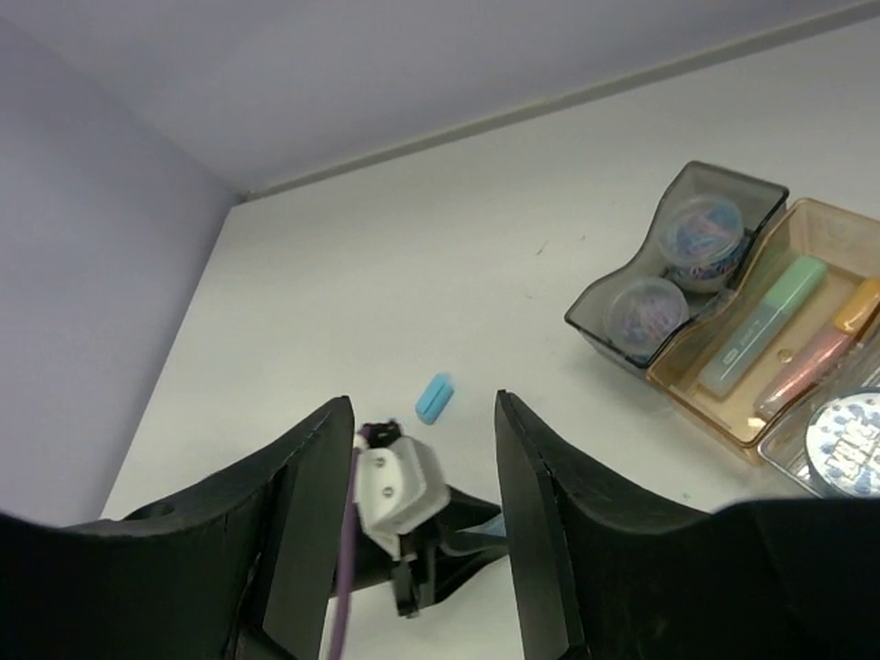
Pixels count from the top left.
How far are the gripper fingertips from the blue-and-white patterned roll at pixel (855, 437)? Round it.
25cm.
How far are the gripper fingertips from the dark grey bin at pixel (597, 303)? Round it.
29cm.
